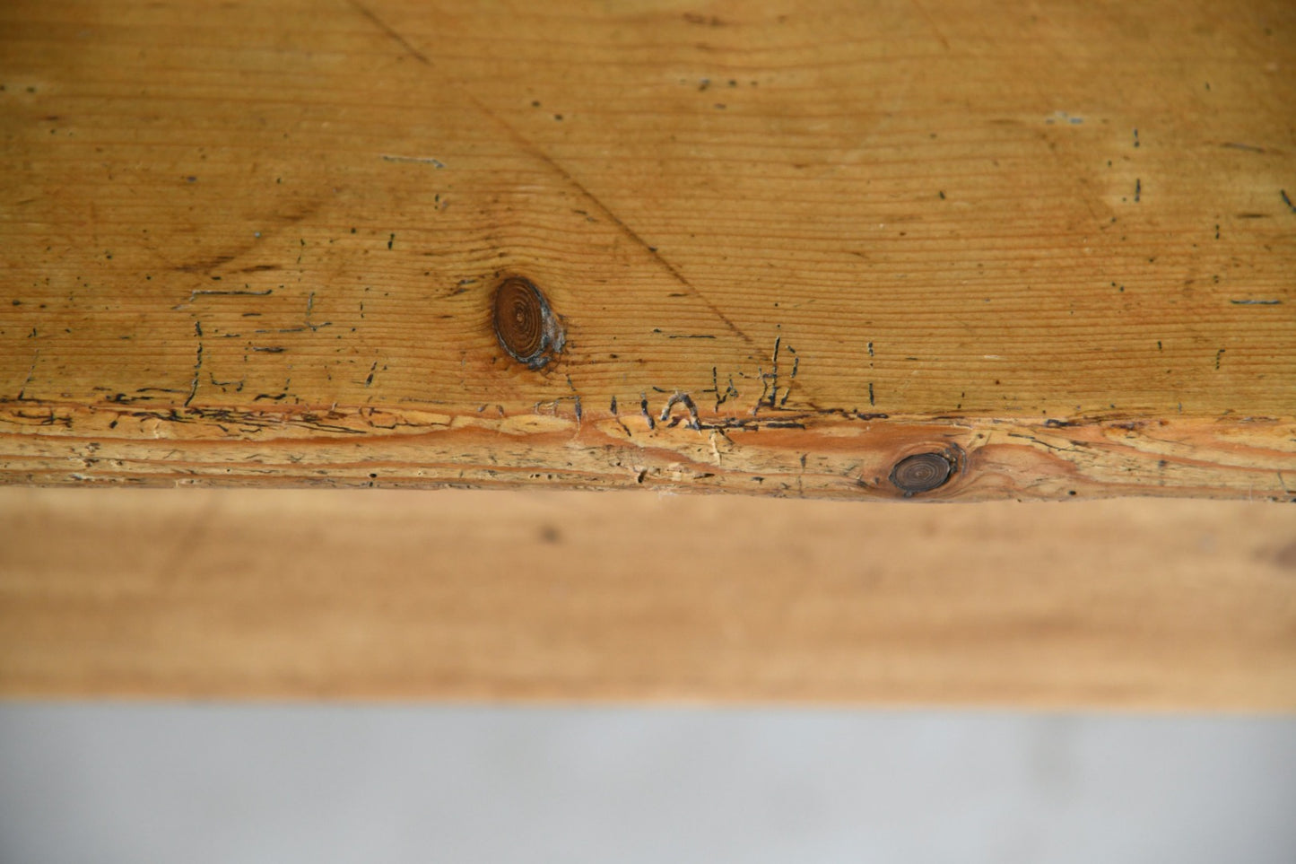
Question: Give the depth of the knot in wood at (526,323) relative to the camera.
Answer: That's 8.6 inches.

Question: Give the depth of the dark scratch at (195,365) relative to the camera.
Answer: That's 8.5 inches.

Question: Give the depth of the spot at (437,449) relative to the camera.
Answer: That's 8.6 inches.

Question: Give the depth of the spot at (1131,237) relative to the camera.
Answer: That's 8.9 inches.

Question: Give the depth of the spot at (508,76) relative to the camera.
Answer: That's 9.1 inches.

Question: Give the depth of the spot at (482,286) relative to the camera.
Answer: That's 8.7 inches.

